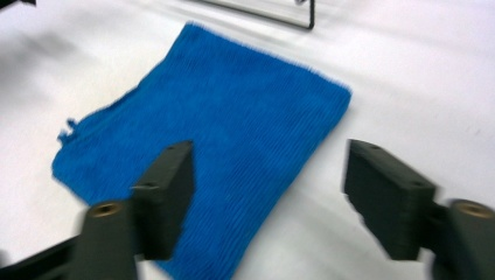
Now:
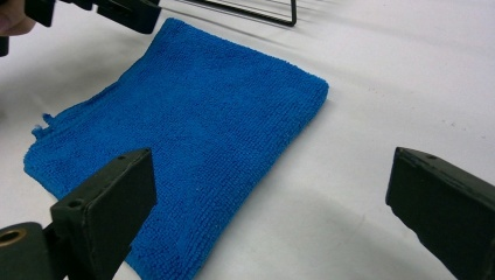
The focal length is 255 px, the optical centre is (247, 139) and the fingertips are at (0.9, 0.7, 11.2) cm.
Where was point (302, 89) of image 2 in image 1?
[325, 97]
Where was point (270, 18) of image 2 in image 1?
[287, 22]
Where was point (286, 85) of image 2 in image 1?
[310, 93]
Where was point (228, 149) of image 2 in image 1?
[256, 157]
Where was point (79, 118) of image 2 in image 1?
[102, 124]
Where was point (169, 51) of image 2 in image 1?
[189, 57]
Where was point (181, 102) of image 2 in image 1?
[204, 108]
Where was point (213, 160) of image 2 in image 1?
[241, 168]
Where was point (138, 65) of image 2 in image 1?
[157, 70]
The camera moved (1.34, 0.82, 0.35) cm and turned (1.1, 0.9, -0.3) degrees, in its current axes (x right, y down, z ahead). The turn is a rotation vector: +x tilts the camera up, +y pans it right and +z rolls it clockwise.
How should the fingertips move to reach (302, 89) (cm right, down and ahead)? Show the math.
In image 1: (325, 97)
Lens distortion: small
With the camera's turn undone = (325, 97) rotated by (-1.1, -0.9, 0.3) degrees = (321, 103)
Disparity in x = 321 - 302 = 19 px
Pixels from centre = 321 - 247 = 74 px
Depth = (focal length * move right - pixels from centre * move ahead) / disparity = (255 * 1.34 - 74 * 0.35) / 19 = (341.7 - 25.9) / 19 = 315.8 / 19 = 16.6 cm
Right of the camera = (x - centre x) * depth / focal length = (302 - 247) * 16.6 / 255 = 3.6 cm
Down from the camera = (y - centre y) * depth / focal length = (89 - 139) * 16.6 / 255 = -3.3 cm
From the fingertips = (right, down, depth) - fingertips = (3.6, -3.3, 16.6) - (0.9, 0.7, 11.2) = (2.7, -4.0, 5.4) cm
Between the fingers? no
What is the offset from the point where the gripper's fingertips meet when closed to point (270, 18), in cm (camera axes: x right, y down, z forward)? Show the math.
In image 1: (287, 22)
Lens distortion: small
With the camera's turn undone = (287, 22) rotated by (-1.1, -0.9, 0.3) degrees = (283, 28)
Disparity in x = 283 - 270 = 13 px
Pixels from centre = 283 - 247 = 36 px
Depth = (focal length * move right - pixels from centre * move ahead) / disparity = (255 * 1.34 - 36 * 0.35) / 13 = (341.7 - 12.6) / 13 = 329.1 / 13 = 25.3 cm
Right of the camera: about 2.3 cm
Down from the camera: about -12.2 cm
From the fingertips = (right, down, depth) - fingertips = (2.3, -12.2, 25.3) - (0.9, 0.7, 11.2) = (1.4, -12.9, 14.1) cm
Between the fingers? no
